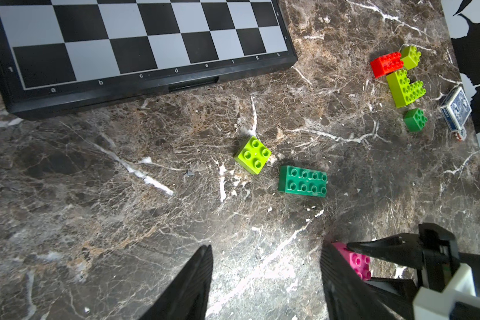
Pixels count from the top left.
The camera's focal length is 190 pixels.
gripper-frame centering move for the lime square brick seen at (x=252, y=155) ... 0.5 inches left and 1.1 inches down
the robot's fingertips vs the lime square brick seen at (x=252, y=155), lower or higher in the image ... lower
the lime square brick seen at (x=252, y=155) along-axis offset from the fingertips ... 5.3 inches
